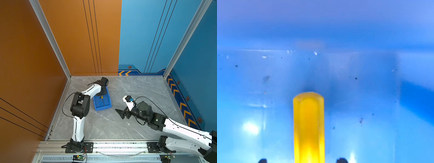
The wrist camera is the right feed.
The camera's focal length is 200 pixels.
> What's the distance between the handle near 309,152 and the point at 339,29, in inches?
2.8 in
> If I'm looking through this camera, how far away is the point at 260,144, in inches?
5.3 in
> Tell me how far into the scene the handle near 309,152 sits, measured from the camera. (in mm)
120 mm
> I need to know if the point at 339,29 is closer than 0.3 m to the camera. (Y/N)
Y
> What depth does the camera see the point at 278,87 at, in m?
0.130 m
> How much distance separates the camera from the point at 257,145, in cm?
13.5 cm
